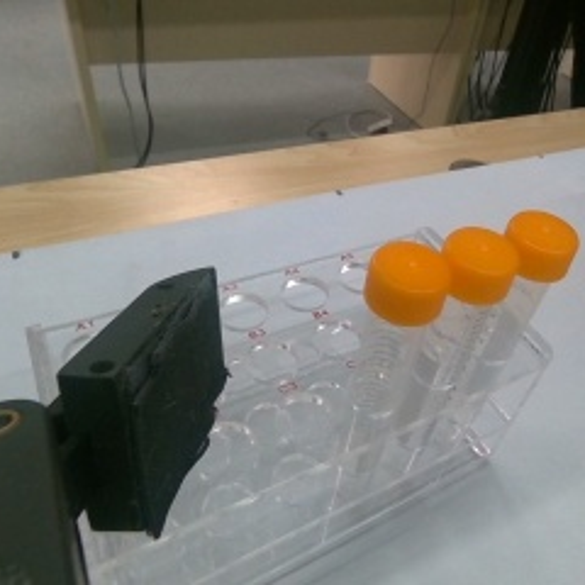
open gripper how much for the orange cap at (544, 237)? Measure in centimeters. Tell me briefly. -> The span of the orange cap at (544, 237) from edge to edge is 1.9 centimeters.
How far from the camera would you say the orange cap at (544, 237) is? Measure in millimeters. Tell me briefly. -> The camera sees the orange cap at (544, 237) at a depth of 149 millimeters.
